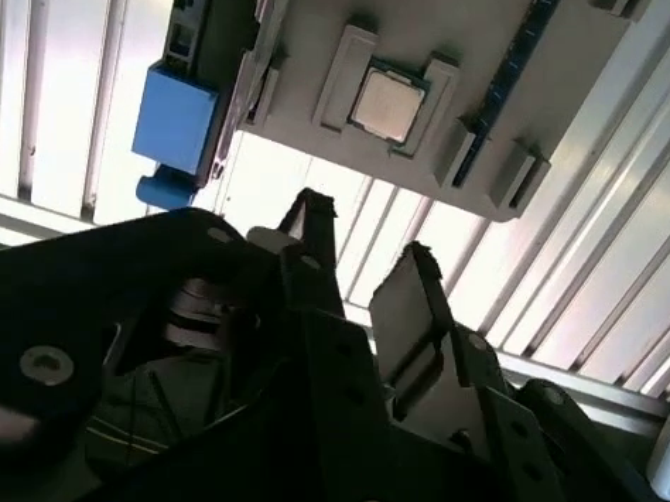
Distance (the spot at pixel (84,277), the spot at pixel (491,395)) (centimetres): 7.0
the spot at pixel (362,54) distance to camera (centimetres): 29.5
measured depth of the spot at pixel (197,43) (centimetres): 16.0
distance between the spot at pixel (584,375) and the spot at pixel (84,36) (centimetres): 40.2
